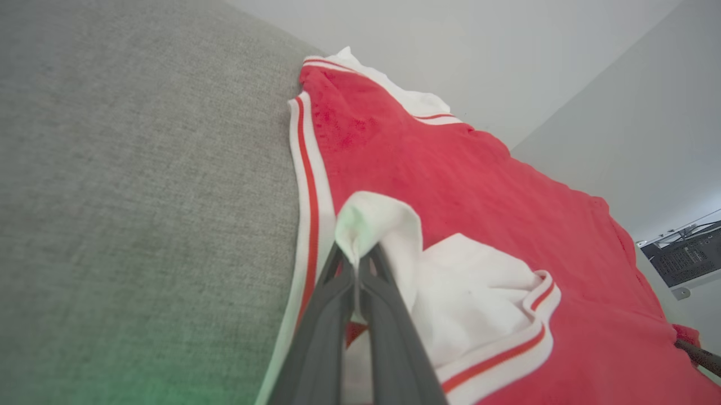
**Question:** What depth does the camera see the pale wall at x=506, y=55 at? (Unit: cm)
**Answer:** Approximately 47.8 cm.

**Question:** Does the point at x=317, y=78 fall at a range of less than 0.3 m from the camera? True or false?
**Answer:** True.

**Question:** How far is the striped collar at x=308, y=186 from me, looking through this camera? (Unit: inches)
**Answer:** The depth is 5.2 in.

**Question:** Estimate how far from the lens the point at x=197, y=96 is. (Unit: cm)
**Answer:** I'd estimate 13.2 cm.

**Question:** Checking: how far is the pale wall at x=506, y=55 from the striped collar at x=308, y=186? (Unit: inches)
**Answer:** Around 20.5 in.

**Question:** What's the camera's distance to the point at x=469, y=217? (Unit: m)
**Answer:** 0.175 m from the camera.

